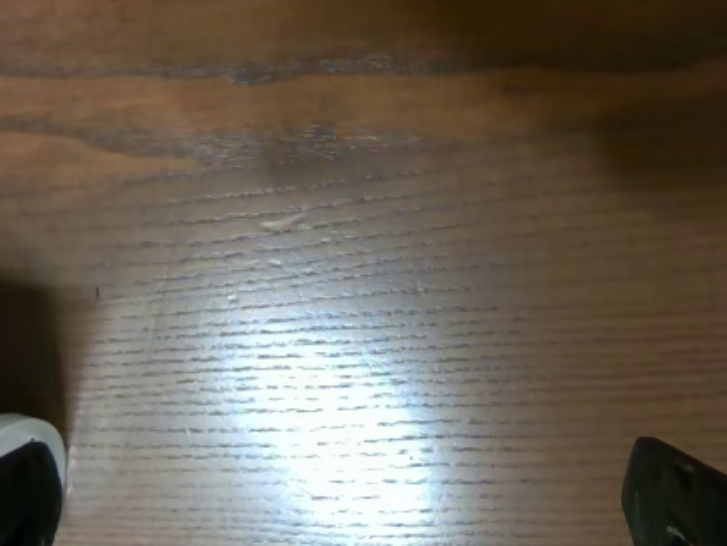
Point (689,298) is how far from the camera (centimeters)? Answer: About 15.6 centimeters
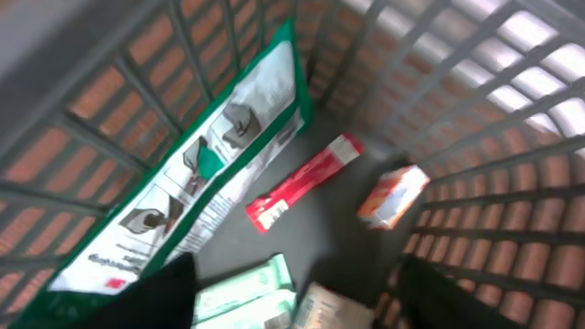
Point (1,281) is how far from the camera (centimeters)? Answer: About 14.7 centimeters
